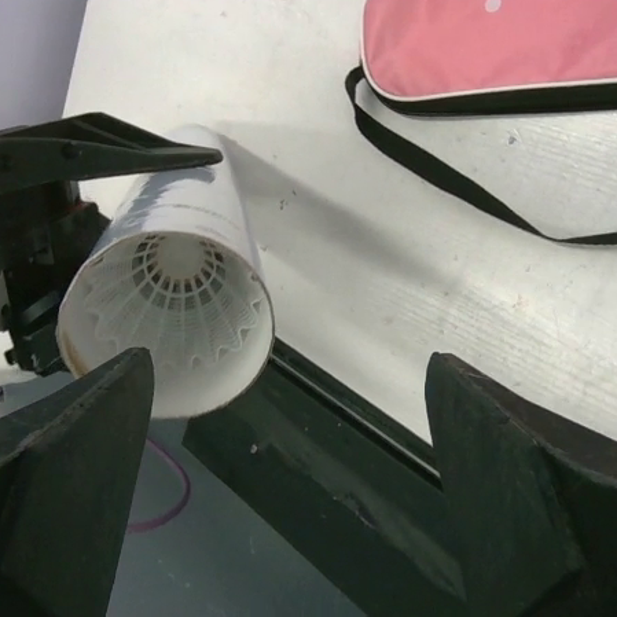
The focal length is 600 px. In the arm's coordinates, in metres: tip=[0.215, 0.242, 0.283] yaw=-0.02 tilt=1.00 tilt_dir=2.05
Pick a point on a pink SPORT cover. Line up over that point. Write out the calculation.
Pink SPORT cover: pixel (491, 26)
Going straight down, the gripper lands at: (562, 301)
Error right in the image: about -0.043 m
Error up in the image: about 0.179 m
Image right, in the arm's axes = (cos(yaw), sin(yaw)) = (cos(-0.02), sin(-0.02)) = (1.000, -0.020)
Image up, in the arm's axes = (-sin(yaw), cos(yaw)) = (0.020, 1.000)
Move = error right * image right + error up * image up = -0.043 * (1.000, -0.020) + 0.179 * (0.020, 1.000) = (-0.039, 0.180) m
Goal = tip + move = (0.215, 0.242) + (-0.039, 0.180) = (0.176, 0.422) m
Distance to move = sqrt((-0.039)^2 + 0.180^2) = 0.184 m
Lined up to begin with (within 0.02 m)? 0.184 >= 0.02, so no
